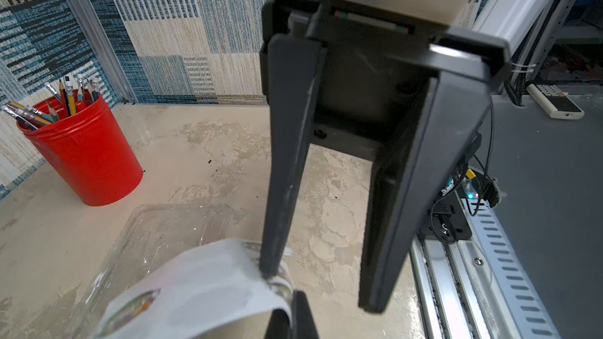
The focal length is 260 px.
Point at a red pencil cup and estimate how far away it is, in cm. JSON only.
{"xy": [82, 144], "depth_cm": 38.1}
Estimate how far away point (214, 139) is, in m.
0.568
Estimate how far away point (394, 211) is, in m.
0.084
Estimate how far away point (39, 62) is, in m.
0.567
